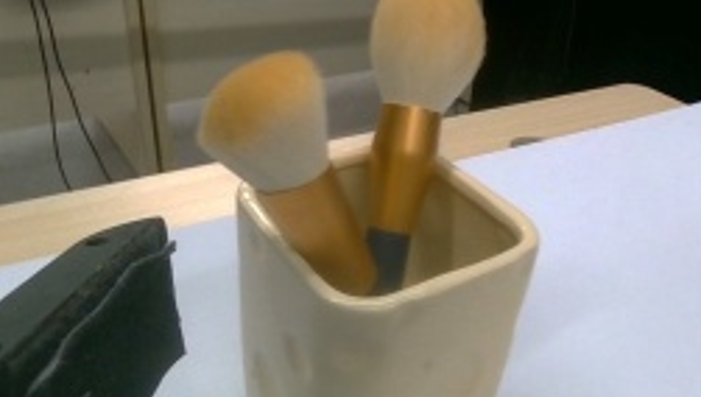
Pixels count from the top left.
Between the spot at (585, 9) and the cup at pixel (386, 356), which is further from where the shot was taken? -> spot at (585, 9)
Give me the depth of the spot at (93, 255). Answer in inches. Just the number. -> 3.2
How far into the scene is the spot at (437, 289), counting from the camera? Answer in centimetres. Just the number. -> 16.7
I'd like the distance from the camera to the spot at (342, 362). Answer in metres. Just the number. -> 0.169
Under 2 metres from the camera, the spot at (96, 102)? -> yes
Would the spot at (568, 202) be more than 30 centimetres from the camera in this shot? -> yes
